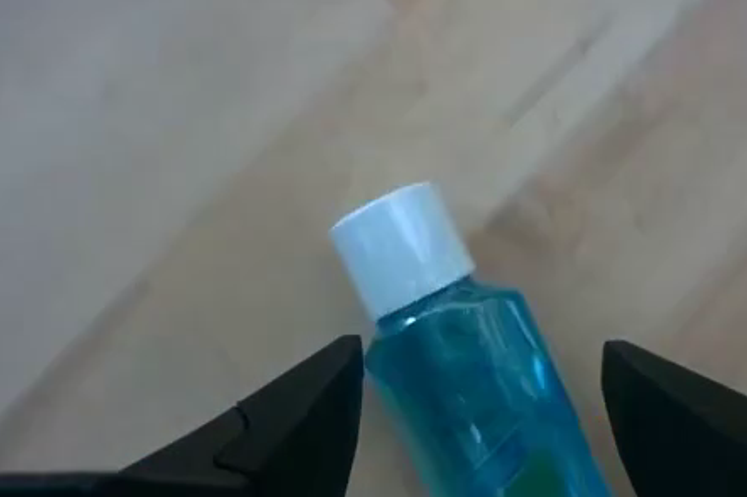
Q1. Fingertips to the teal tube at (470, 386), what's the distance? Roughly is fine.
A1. Roughly 1 cm.

